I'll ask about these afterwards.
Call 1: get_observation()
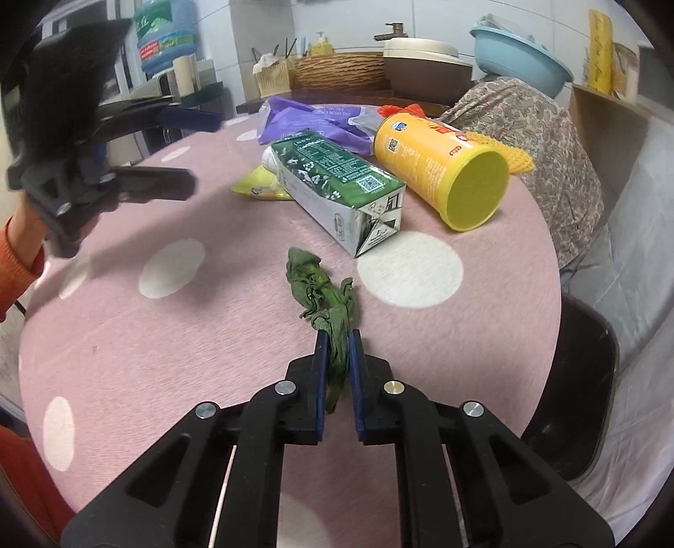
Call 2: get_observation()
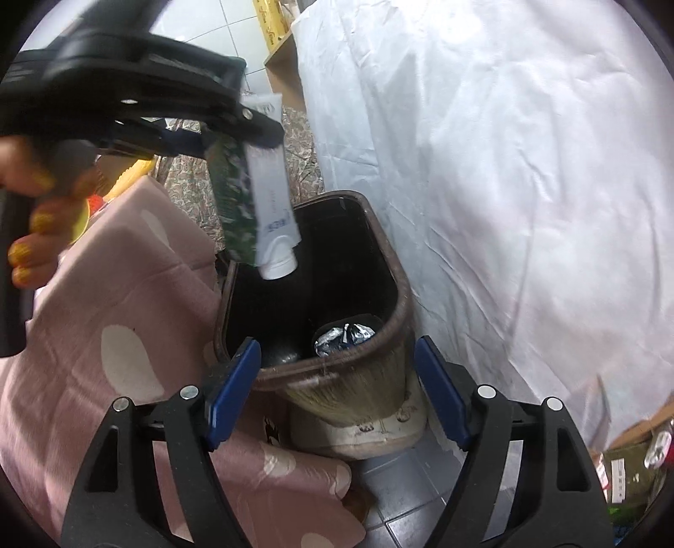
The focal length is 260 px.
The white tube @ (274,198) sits six inches from the camera.
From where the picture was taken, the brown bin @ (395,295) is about nine inches away.
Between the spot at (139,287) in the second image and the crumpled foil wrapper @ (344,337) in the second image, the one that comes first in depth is the spot at (139,287) in the second image.
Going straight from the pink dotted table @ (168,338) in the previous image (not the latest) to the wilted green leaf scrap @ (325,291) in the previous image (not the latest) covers four inches.
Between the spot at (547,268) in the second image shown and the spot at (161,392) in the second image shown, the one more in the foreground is the spot at (547,268) in the second image shown.
